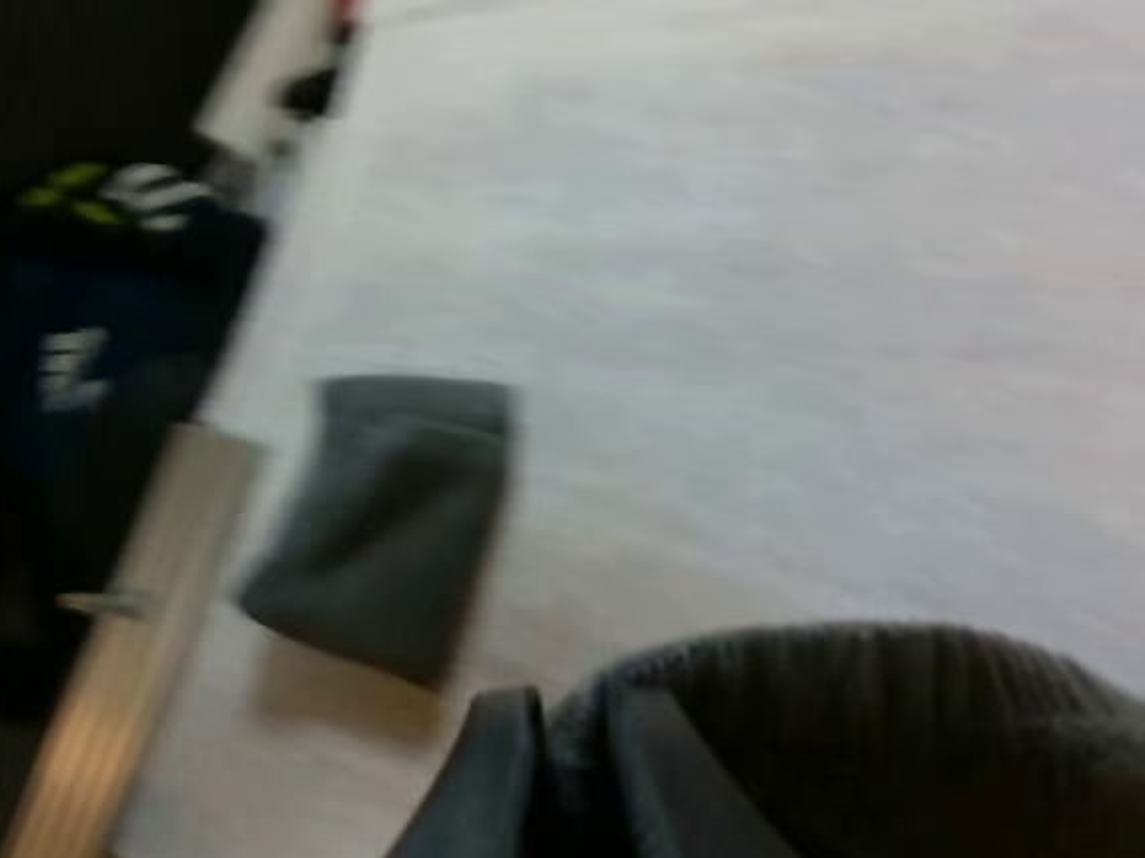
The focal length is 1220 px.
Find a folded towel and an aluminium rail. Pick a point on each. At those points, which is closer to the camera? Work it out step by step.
Folded towel: at (390, 520), depth: about 65.1 cm
Aluminium rail: at (123, 660), depth: about 78.1 cm
Comparison: 65.1 < 78.1
Closer to the camera: folded towel
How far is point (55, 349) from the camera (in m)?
1.22
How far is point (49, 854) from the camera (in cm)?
76.6
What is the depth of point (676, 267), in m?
0.61
